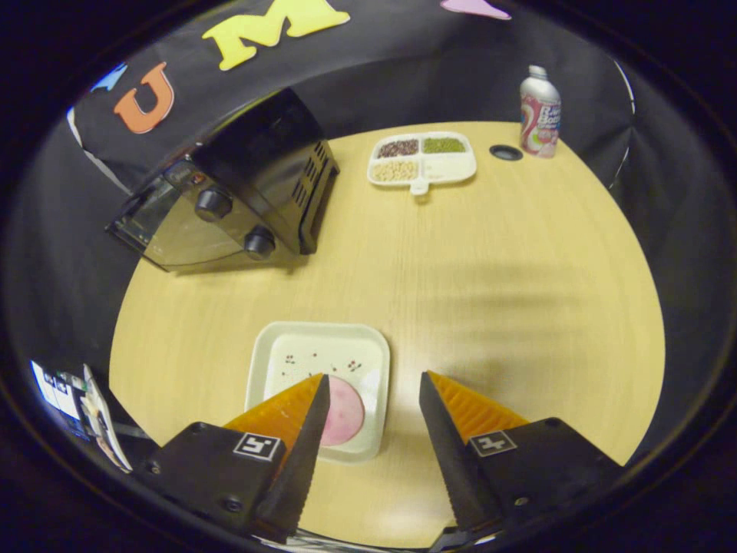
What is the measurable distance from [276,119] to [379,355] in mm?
311

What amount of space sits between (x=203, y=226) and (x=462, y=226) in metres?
0.30

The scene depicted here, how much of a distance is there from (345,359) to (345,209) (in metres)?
0.22

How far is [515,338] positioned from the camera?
0.614 feet

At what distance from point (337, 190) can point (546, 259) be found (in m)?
0.31

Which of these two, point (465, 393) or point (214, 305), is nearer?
point (465, 393)

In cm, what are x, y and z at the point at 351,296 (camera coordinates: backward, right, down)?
(-25.7, -1.7, 2.4)

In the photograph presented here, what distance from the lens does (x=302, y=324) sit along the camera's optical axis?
9.56 inches

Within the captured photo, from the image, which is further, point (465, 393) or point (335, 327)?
point (335, 327)

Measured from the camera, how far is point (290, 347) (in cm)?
24.4

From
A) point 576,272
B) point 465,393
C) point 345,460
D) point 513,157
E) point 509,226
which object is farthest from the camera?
point 513,157

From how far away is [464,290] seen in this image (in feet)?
0.74

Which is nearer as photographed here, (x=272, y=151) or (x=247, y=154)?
(x=247, y=154)

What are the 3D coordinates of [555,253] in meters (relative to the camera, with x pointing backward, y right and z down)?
(-0.212, 0.205, -0.030)

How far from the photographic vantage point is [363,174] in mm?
364

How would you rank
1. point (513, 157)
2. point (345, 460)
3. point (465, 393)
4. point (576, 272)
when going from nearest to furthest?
point (465, 393), point (345, 460), point (576, 272), point (513, 157)

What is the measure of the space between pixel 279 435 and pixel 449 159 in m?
0.39

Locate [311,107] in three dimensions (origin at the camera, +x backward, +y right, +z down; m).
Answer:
(-0.480, -0.147, -0.495)

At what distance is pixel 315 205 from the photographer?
12.15 inches

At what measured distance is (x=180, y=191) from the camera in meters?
0.17

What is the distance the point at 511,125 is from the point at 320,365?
1.953ft

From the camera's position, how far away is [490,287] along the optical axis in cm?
21.8

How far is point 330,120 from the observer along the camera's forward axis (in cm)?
52.1
